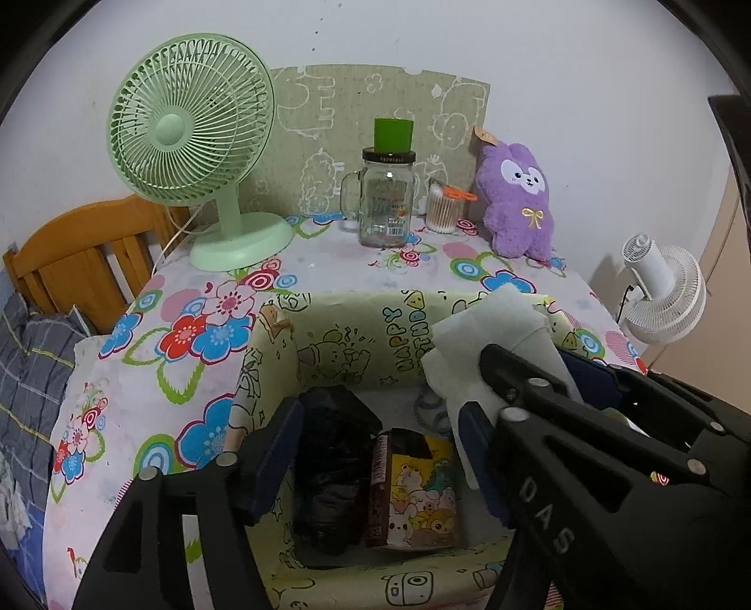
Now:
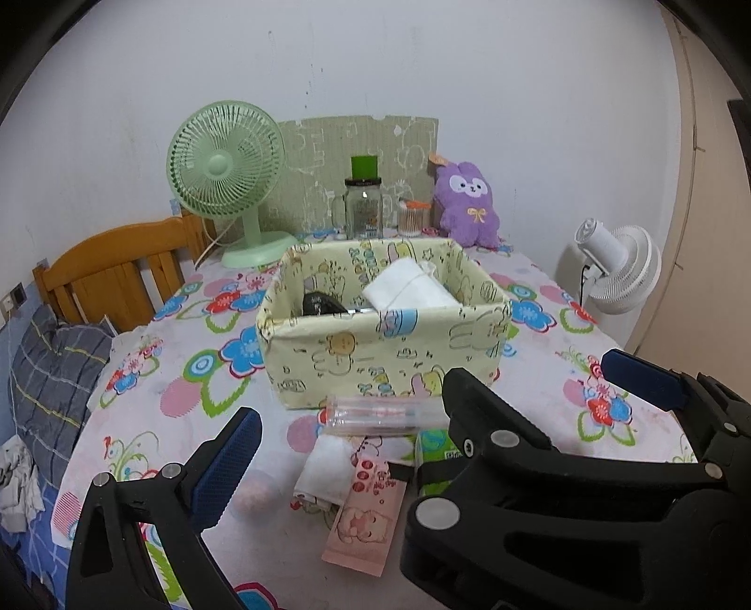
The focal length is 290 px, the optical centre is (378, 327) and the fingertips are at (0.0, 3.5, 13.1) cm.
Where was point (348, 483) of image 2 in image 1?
out of view
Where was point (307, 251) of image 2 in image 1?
[303, 308]
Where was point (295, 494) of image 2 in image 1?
out of view
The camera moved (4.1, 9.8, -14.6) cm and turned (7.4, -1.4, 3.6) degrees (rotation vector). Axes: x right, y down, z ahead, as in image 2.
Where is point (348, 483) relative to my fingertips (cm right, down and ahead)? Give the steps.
Same point in image 1: out of view, so can't triangulate
Depth by eye ≈ 18.2 cm
Right of the camera ≈ -2.1 cm
Down from the camera ≈ 10.9 cm
Offset = (right, down, depth) − fingertips = (-2.1, 10.9, 18.2) − (0.0, 3.5, 13.1) = (-2.1, 7.4, 5.1) cm
Between the fingers? no
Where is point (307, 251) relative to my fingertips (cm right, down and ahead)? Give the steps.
Same point in image 1: (303, 308)
Lens distortion: small
With the camera's turn undone = (303, 308) rotated by (-7.4, 1.4, -3.6) degrees = (311, 350)
Parallax in y = 350 − 251 = 99 px
Pixels from centre = 350 − 327 = 23 px
Depth = (focal length × move down − pixels from centre × move ahead) / parallax = (290 × 9.8 − 23 × (-14.6)) / 99 = (2842 − (-335.8)) / 99 = 3177.8 / 99 = 32.1 cm
Right of the camera ≈ -8.3 cm
Down from the camera ≈ -8.9 cm
Offset = (right, down, depth) − fingertips = (-8.3, -8.9, 32.1) − (0.0, 3.5, 13.1) = (-8.3, -12.4, 19.0) cm
Between the fingers? no
